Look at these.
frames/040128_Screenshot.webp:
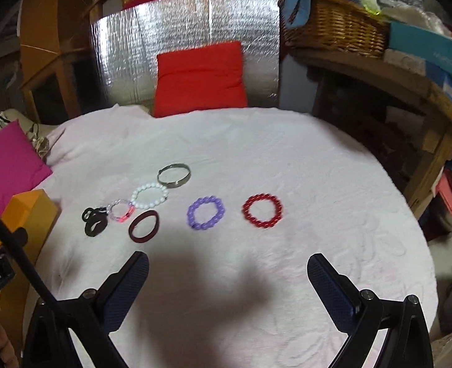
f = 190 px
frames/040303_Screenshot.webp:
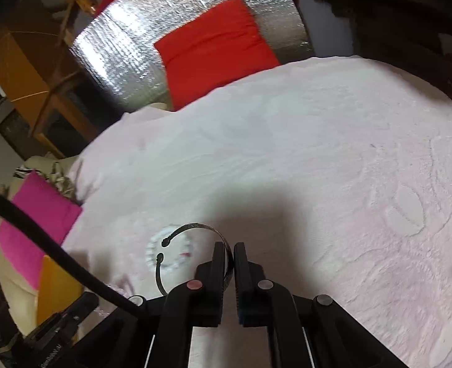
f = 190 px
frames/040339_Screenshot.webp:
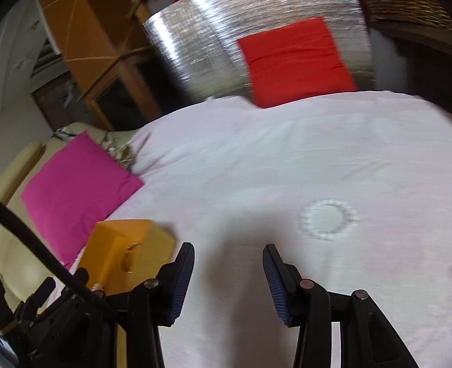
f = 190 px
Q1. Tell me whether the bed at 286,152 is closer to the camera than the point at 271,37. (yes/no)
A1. yes

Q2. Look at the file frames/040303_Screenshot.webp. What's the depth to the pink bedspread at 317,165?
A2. 7.3 inches

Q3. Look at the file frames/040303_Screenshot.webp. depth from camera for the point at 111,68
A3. 27.4 inches

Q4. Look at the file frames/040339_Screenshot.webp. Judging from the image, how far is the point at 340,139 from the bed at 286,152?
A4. 4.5 inches

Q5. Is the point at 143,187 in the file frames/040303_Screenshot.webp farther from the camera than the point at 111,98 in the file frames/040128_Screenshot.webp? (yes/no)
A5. no

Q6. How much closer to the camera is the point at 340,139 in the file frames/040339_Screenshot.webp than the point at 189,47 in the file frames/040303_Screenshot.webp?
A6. 10.0 inches

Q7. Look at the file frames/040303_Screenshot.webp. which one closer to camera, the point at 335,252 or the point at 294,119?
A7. the point at 335,252

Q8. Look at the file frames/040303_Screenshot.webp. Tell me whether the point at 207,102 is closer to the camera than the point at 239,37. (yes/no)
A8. yes

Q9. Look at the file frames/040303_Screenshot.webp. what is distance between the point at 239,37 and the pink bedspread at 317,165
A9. 22.7 inches

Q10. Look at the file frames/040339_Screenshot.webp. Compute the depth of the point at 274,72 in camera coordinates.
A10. 24.4 inches

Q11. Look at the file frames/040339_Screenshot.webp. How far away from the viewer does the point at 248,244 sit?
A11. 9.5 inches

